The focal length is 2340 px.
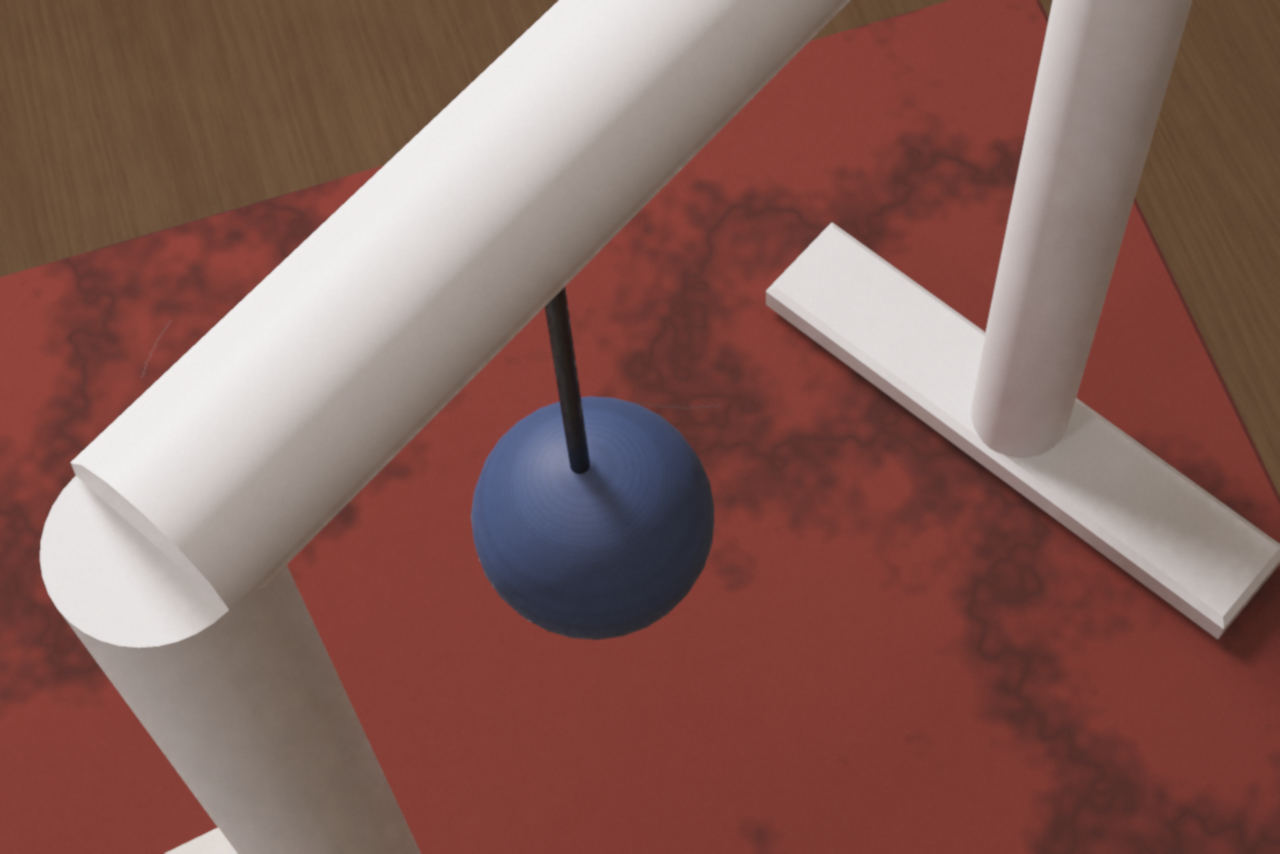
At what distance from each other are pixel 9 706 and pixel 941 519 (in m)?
0.264

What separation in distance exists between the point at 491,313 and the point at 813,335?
0.390 meters

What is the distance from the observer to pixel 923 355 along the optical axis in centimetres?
66.5

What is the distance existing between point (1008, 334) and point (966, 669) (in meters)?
0.101

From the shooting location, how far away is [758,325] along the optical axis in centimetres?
68.8

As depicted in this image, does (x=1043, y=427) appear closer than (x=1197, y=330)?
Yes

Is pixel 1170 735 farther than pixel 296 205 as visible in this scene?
No

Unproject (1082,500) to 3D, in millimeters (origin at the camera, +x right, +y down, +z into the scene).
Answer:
(122, 20, 644)

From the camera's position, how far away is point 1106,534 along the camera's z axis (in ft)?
2.099

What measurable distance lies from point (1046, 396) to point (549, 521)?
255 millimetres

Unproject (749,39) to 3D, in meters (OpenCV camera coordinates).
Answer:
(0.014, -0.051, 0.308)

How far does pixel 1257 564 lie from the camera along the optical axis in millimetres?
634

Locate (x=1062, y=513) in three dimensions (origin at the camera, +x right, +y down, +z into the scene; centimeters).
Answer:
(11.7, 2.4, 64.7)

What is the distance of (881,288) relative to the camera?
0.675 metres

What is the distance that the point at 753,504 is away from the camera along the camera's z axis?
663mm

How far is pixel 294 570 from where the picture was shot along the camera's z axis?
2.165 ft

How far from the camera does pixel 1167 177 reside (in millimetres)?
1679

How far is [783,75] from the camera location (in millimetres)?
725

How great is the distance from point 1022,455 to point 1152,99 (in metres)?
0.173

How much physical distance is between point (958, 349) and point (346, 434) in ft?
1.317
